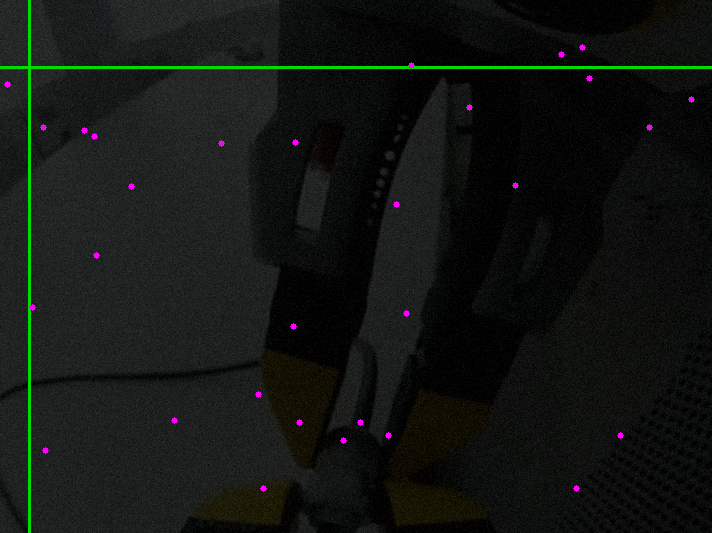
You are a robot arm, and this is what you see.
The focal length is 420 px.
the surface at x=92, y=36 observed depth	216.0 cm
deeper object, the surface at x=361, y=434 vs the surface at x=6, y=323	The surface at x=6, y=323
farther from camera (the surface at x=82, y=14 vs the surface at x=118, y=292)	The surface at x=82, y=14
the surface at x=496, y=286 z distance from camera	8.9 cm
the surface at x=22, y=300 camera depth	45.2 cm
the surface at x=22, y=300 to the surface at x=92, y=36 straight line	273.2 cm
